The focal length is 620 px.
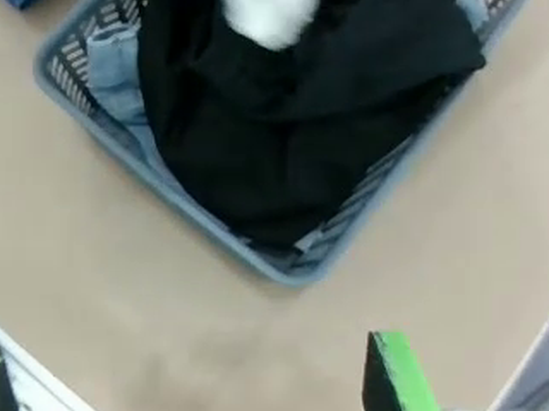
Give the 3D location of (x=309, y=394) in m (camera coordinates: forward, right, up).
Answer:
(0.460, 0.028, -0.144)

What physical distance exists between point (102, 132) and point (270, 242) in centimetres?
13.5

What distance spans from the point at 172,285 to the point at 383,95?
21.5 cm

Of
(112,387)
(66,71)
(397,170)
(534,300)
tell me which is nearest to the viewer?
(397,170)

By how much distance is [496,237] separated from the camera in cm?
50.0

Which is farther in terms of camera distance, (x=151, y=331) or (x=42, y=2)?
(x=42, y=2)

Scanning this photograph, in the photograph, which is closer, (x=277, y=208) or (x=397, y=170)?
(x=397, y=170)

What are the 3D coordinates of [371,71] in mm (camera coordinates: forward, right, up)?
(353, 57, 77)

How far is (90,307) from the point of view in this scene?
1.490 ft

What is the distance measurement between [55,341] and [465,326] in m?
0.322

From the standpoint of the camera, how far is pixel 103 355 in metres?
0.448

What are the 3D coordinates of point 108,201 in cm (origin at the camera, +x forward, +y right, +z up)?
(47.1, -12.8, 0.3)

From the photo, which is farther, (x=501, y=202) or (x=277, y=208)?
(x=501, y=202)

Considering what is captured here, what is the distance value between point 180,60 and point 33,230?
0.594 feet

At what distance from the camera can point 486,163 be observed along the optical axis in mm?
511

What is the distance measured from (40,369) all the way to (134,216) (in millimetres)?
219

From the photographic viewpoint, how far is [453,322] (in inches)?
19.00

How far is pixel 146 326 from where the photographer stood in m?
0.456

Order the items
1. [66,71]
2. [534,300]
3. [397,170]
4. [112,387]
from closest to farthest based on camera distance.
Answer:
[397,170], [66,71], [112,387], [534,300]

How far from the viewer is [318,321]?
472 mm

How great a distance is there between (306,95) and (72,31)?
154 mm

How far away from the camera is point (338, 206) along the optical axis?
416mm

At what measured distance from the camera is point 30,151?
47.1 centimetres
